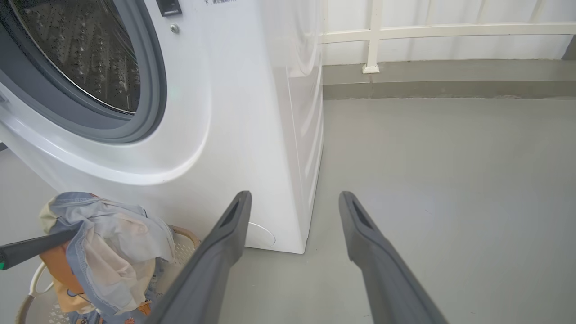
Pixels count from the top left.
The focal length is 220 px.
Give me the depth of the grey gasket @ 153,103. Report lengths in m.
about 0.272 metres

Give me the depth of point 139,299. Report lengths in m.
about 0.287 metres

Give me the depth of point 248,45. Report lengths in m.
about 0.188 metres

Give me the depth of point 334,178. Report lengths in m.
about 0.602 metres

Give me the depth of point 479,251. Report lengths in m.
about 0.406 metres

Give me the depth of point 88,117. Report lengths in m.
about 0.356 metres

Can you tell how far point 225,132 is from the camera (m)?
about 0.259 metres

Let me know whether point 322,256 is farther from the camera than 1 metre. Yes or no?
no

